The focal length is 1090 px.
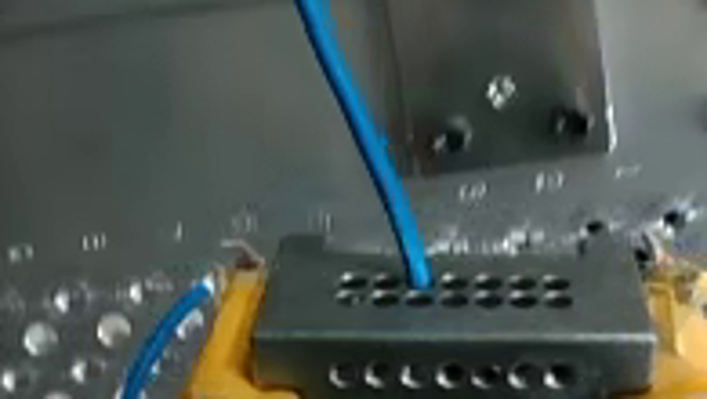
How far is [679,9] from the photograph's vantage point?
28.2cm

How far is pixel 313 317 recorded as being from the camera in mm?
120

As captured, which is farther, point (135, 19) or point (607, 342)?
point (135, 19)

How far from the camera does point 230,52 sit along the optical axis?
28.9cm

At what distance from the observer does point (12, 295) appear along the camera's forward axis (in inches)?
11.97

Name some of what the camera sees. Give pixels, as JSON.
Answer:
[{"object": "connector", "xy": [458, 324]}]

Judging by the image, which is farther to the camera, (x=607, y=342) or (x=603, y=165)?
(x=603, y=165)

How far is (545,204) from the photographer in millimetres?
299

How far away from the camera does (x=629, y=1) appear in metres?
0.284

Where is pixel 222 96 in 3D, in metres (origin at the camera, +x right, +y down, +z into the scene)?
(-0.034, -0.027, 0.290)

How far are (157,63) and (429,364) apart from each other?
191mm

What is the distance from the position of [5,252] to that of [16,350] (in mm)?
27

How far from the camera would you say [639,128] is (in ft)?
0.954

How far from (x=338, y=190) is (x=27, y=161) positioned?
8.2cm

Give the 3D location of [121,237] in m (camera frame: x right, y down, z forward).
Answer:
(-0.061, 0.010, 0.297)

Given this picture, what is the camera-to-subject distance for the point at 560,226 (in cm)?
30.0

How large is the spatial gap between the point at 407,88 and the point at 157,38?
0.214 ft
